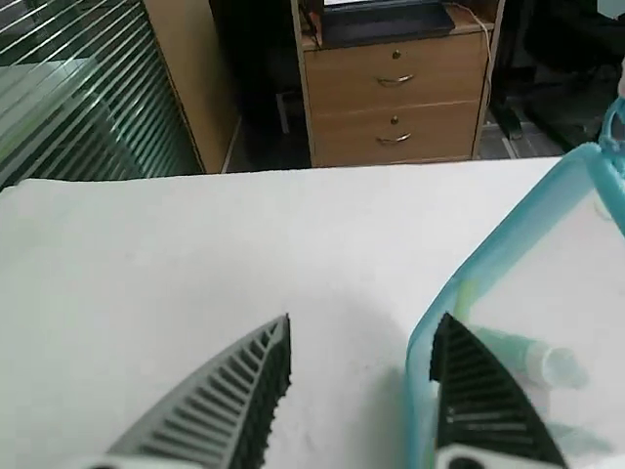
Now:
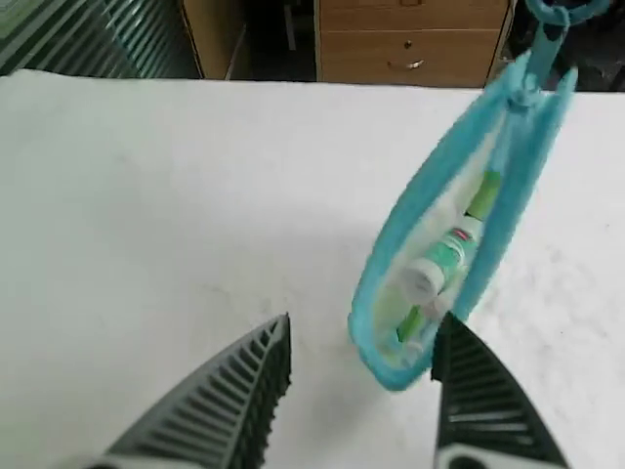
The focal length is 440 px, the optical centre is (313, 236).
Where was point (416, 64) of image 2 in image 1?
[404, 138]
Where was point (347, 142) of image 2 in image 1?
[345, 222]
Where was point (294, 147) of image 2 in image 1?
[294, 231]
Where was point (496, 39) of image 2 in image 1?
[477, 109]
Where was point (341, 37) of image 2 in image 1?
[331, 120]
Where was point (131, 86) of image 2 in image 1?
[133, 186]
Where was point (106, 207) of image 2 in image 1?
[112, 307]
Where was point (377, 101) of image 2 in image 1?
[370, 181]
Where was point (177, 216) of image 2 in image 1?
[182, 310]
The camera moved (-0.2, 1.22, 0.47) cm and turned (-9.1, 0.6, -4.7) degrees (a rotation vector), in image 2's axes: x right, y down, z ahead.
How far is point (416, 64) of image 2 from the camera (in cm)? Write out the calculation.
Same point in image 1: (404, 138)
Lens distortion: small
With the camera's turn undone = (404, 138) rotated by (9.1, -0.6, 4.7) degrees = (415, 70)
Disparity in y = 70 - 64 = 6 px, too small to triangulate
Depth by eye ≈ 134.5 cm
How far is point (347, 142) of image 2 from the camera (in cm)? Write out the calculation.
Same point in image 1: (345, 222)
Lens distortion: small
With the camera's turn undone = (345, 222) rotated by (9.1, -0.6, 4.7) degrees = (345, 154)
Disparity in y = 154 - 142 = 12 px
Pixels from centre = 154 - 236 = -82 px
Depth = (focal length · move down - pixels from centre · move ahead) / disparity = (440 · 1.22 - (-82) · 0.47) / 12 = (536.8 - (-38.54)) / 12 = 575.34 / 12 = 47.9 cm
